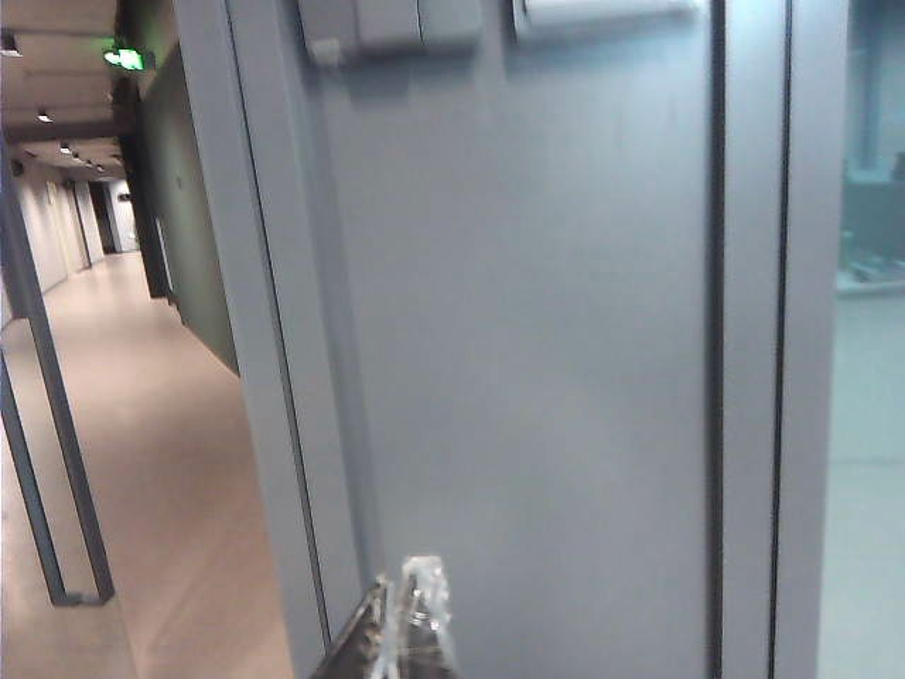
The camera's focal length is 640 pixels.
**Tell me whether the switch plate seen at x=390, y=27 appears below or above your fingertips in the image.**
Above

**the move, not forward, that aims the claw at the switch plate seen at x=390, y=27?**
Left 3.0 cm and up 4.7 cm

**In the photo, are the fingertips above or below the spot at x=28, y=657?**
Above

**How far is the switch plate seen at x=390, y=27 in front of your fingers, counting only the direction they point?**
About 27.5 cm

